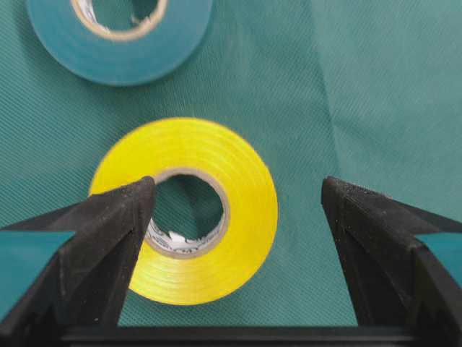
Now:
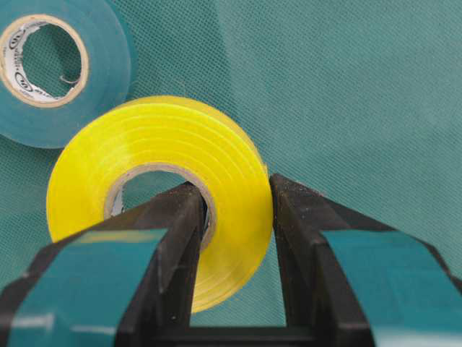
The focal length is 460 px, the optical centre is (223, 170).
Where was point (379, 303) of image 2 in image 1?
on the gripper
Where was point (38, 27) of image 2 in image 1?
out of view
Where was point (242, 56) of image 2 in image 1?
[327, 0]
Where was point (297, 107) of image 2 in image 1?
[385, 58]
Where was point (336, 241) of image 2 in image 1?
on the gripper
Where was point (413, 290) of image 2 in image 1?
on the gripper
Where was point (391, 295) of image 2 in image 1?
on the gripper
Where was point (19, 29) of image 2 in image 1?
out of view
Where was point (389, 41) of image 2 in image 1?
out of view
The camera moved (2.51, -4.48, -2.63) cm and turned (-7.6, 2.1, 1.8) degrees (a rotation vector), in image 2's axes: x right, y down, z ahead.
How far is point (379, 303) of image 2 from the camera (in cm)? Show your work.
Match in image 1: it moves with the camera, so can't triangulate
Depth ≈ 7.0 cm
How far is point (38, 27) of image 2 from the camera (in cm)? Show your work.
Match in image 1: out of view, so can't triangulate
Depth ≈ 19.7 cm
